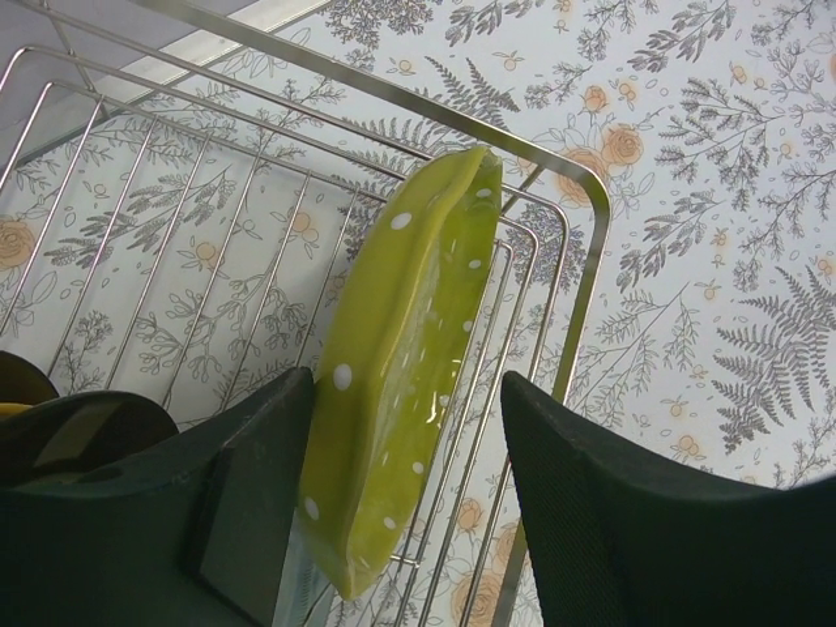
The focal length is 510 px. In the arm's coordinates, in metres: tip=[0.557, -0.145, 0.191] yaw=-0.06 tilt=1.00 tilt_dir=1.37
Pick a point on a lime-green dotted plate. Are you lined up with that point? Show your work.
Lime-green dotted plate: at (408, 307)
Spot straight below the gripper: (402, 380)
Error right in the image ≈ 0.000 m
Error up in the image ≈ 0.020 m
Image right, in the arm's axes = (cos(yaw), sin(yaw)) = (cos(-0.06), sin(-0.06)) = (0.998, -0.060)
Image up, in the arm's axes = (-sin(yaw), cos(yaw)) = (0.060, 0.998)
Move = error right * image right + error up * image up = 0.000 * (0.998, -0.060) + 0.020 * (0.060, 0.998) = (0.001, 0.020) m
Target = tip + move = (0.557, -0.145) + (0.001, 0.020) = (0.558, -0.125) m
Length of the move = sqrt(0.001^2 + 0.020^2) = 0.02002 m
Lined up (within 0.02 m)? 0.02002 >= 0.02, so no
